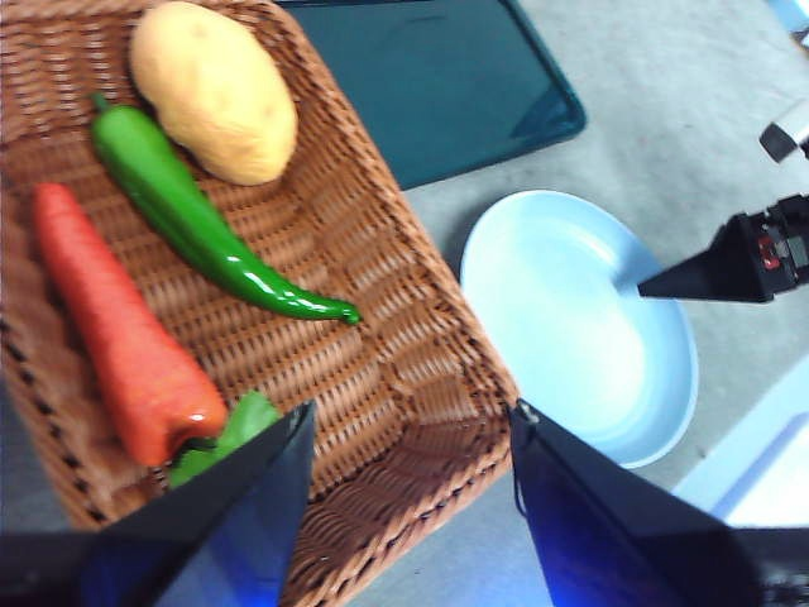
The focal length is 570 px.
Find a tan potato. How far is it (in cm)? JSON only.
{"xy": [215, 90], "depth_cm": 27.5}
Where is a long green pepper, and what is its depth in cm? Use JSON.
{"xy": [202, 229], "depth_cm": 28.1}
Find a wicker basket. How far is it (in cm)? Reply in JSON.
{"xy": [391, 381], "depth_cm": 32.9}
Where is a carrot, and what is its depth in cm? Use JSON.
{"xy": [114, 335], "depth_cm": 24.2}
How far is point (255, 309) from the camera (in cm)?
30.9
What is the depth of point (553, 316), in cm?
41.5
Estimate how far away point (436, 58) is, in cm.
46.0
